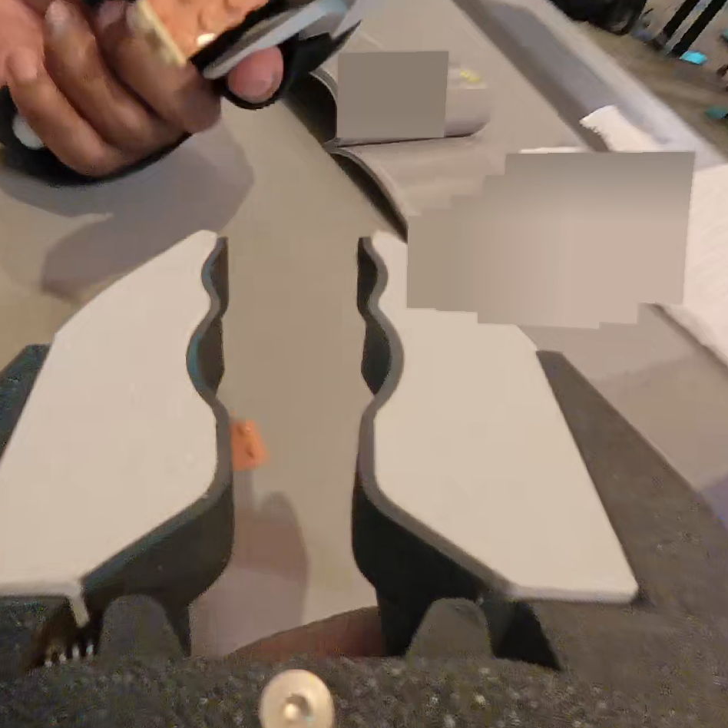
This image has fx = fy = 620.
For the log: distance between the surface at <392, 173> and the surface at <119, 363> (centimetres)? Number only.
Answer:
27.4
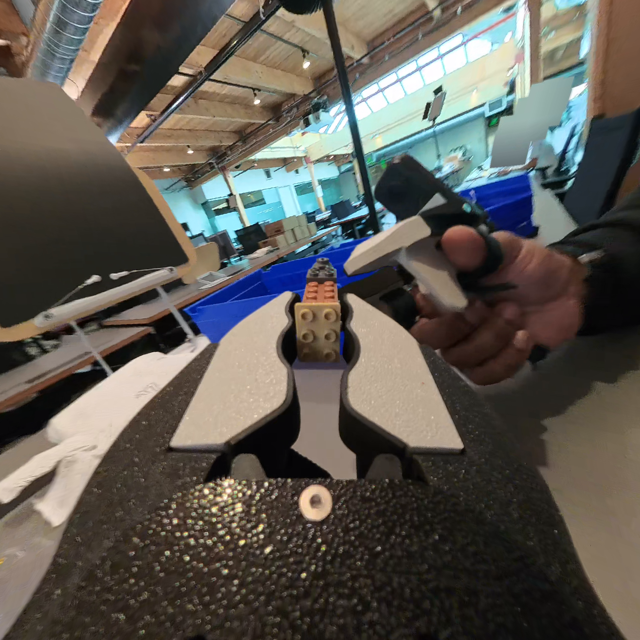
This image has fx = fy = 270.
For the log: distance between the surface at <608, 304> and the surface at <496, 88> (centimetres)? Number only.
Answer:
666.1
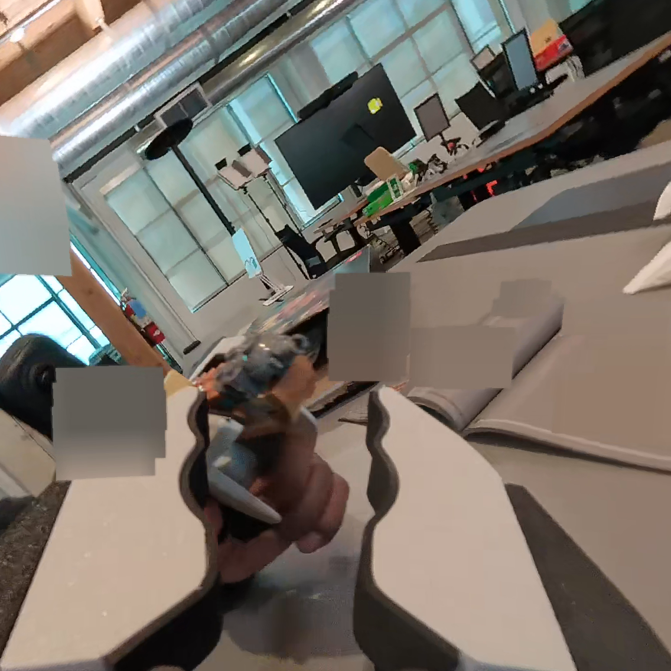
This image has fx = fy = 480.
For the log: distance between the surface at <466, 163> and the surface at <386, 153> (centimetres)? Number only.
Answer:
96.5
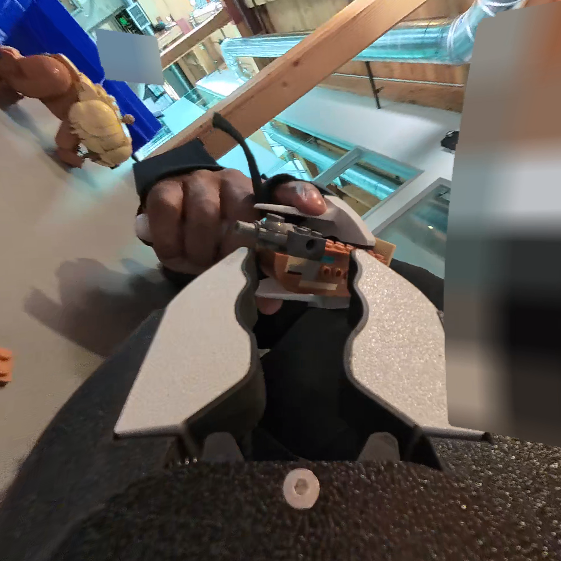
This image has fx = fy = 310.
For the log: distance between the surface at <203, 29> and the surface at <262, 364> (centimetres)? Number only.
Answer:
615.5
